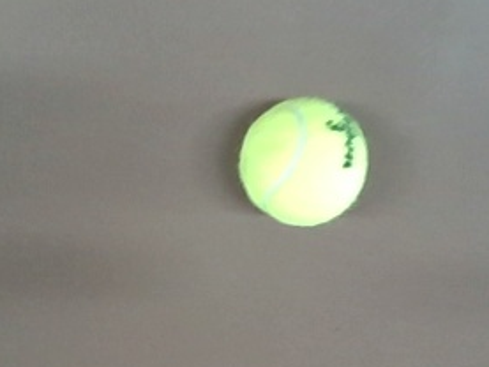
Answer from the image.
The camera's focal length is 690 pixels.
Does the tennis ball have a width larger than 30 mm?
Yes
